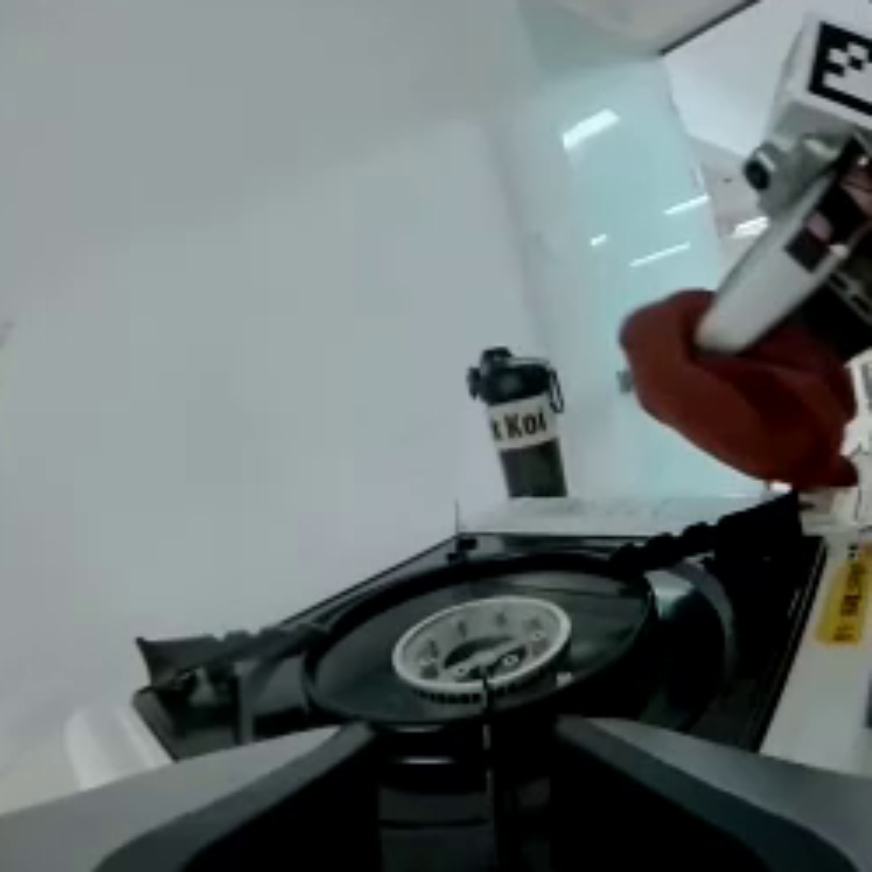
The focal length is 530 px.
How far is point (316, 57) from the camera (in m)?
1.042
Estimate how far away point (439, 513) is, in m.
1.235
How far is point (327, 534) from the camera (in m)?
1.077
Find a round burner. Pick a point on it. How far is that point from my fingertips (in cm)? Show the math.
Where the fingertips would meet: pixel (504, 705), depth ≈ 11.0 cm
Round burner: pixel (488, 635), depth ≈ 18.8 cm
Ahead = object depth − fingertip depth = 18.8 − 11.0 = 7.8 cm
Right of the fingertips ≈ -0.1 cm
Down from the fingertips ≈ 1.0 cm
Distance = √(ahead² + right² + down²) = √(7.8² + (-0.1)² + 1.0²) = 7.9 cm
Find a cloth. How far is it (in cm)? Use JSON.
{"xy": [747, 397], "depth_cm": 23.0}
